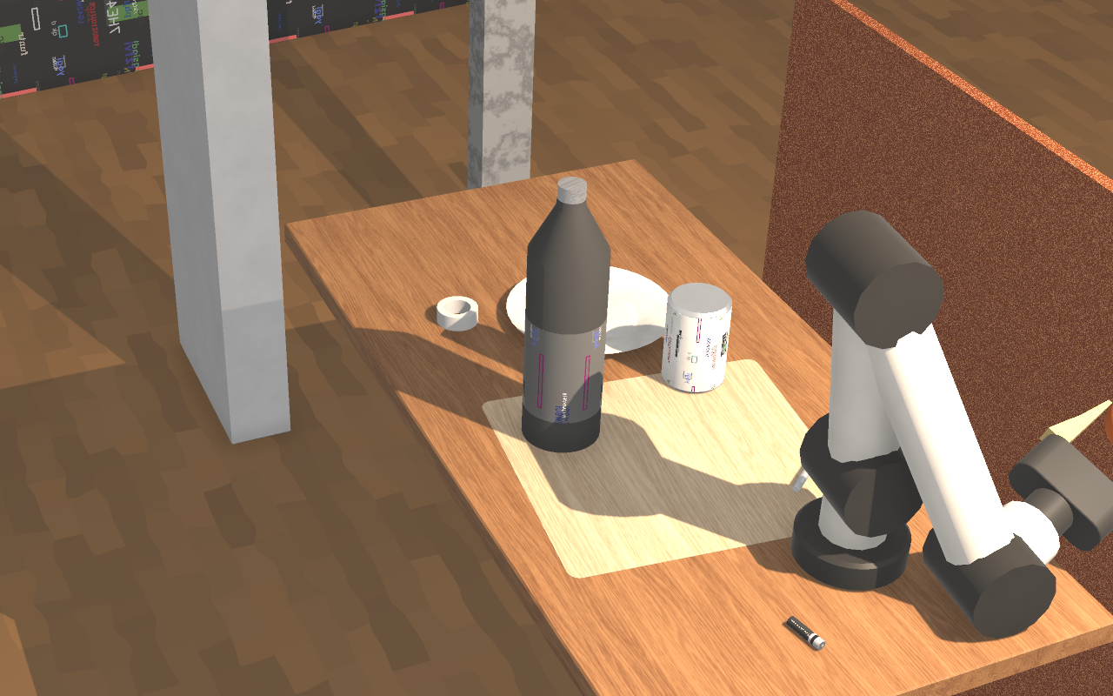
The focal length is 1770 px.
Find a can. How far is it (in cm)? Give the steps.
Pixel: (696, 337)
Endpoints: (692, 393), (701, 282)
Apparent span = sqrt((701 - 692)^2 + (393 - 282)^2) = 111 px
Real span: about 12.7 cm
Distance from the camera = focal length * real span / apparent span = 1770 * 12.7 / 111 = 202.5 cm
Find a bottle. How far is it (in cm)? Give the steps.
Pixel: (565, 325)
Endpoints: (525, 313), (606, 316)
Apparent span = sqrt((606 - 525)^2 + (316 - 313)^2) = 81 px
Real span: about 8.6 cm
Distance from the camera = focal length * real span / apparent span = 1770 * 8.6 / 81 = 187.9 cm
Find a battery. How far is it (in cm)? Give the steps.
Pixel: (806, 632)
Endpoints: (788, 618), (823, 647)
Apparent span = sqrt((823 - 788)^2 + (647 - 618)^2) = 45 px
Real span: about 4.5 cm
Distance from the camera = focal length * real span / apparent span = 1770 * 4.5 / 45 = 177.0 cm
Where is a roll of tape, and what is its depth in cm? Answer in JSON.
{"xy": [457, 319], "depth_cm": 213.7}
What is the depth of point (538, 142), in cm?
420.8
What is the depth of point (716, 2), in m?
4.970
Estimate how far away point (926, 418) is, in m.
1.643
